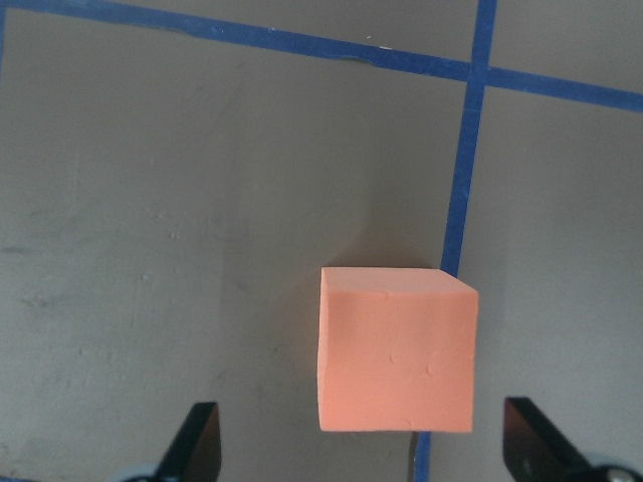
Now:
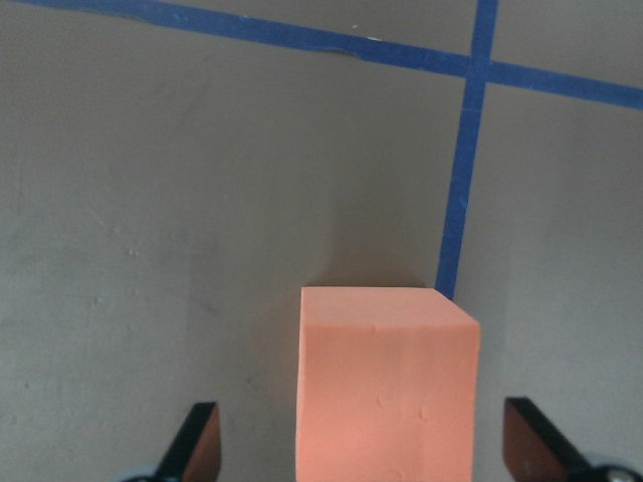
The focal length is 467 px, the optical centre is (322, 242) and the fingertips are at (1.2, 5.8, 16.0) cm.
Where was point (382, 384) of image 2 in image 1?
[394, 344]
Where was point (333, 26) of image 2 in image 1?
[349, 37]
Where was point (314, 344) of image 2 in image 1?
[336, 308]
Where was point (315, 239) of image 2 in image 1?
[334, 225]
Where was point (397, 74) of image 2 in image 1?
[405, 79]
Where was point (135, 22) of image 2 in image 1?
[178, 34]
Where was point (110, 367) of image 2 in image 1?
[153, 336]
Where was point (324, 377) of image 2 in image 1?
[343, 336]
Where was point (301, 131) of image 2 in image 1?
[321, 129]
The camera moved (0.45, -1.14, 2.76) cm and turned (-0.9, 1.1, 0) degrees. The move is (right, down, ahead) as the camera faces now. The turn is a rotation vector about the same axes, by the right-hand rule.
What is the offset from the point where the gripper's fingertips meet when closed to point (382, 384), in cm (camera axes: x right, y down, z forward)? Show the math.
Match in image 1: (394, 344)
Lens distortion: small
With the camera's turn undone = (394, 344) rotated by (0.9, -1.1, 0) degrees = (385, 336)
Shift in y = 336 - 384 = -48 px
Pixels from centre = 336 - 242 = 94 px
Depth = (focal length × move down - pixels from centre × move ahead) / shift = (467 × (-1.14) - 94 × 2.76) / (-48) = (-532.38 - 259.44) / (-48) = -791.82 / (-48) = 16.5 cm
Right of the camera = (x - centre x) × depth / focal length = (382 - 322) × 16.5 / 467 = 2.1 cm
Down from the camera = (y - centre y) × depth / focal length = (384 - 242) × 16.5 / 467 = 5.0 cm
From the fingertips = (right, down, depth) - fingertips = (2.1, 5.0, 16.5) - (1.2, 5.8, 16.0) = (0.9, -0.8, 0.5) cm
Is that point where the fingertips would close? maybe
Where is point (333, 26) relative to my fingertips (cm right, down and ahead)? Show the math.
Match in image 1: (349, 37)
Lens distortion: small
With the camera's turn undone = (349, 37) rotated by (0.9, -1.1, 0) degrees = (340, 28)
Shift in x = 340 - 333 = 7 px, too small to triangulate
Depth by eye ≈ 20.5 cm
Right of the camera = (x - centre x) × depth / focal length = (333 - 322) × 20.5 / 467 = 0.5 cm
Down from the camera = (y - centre y) × depth / focal length = (26 - 242) × 20.5 / 467 = -9.5 cm
From the fingertips = (right, down, depth) - fingertips = (0.5, -9.5, 20.5) - (1.2, 5.8, 16.0) = (-0.7, -15.3, 4.5) cm
Is that point where the fingertips would close? no
